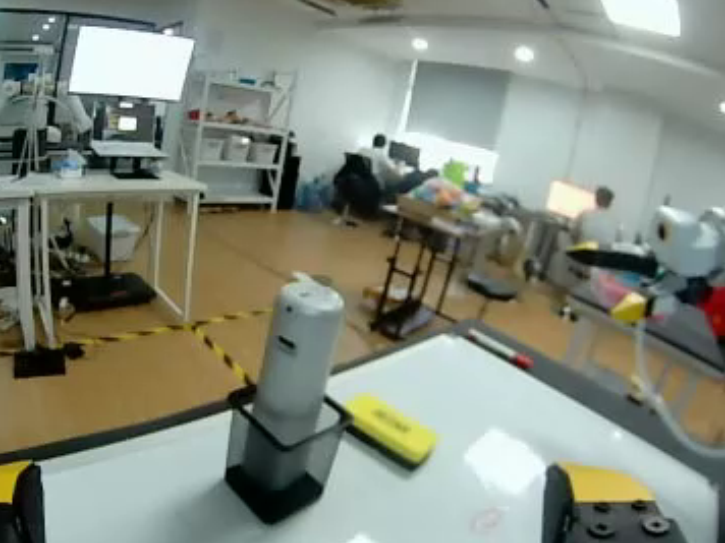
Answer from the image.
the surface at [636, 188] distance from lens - 3.9 m.
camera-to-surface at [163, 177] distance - 1.9 m.
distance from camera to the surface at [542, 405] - 0.6 m.
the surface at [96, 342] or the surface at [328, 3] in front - The surface at [96, 342].
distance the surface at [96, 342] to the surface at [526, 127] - 4.7 m.
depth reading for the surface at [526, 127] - 4.6 m.
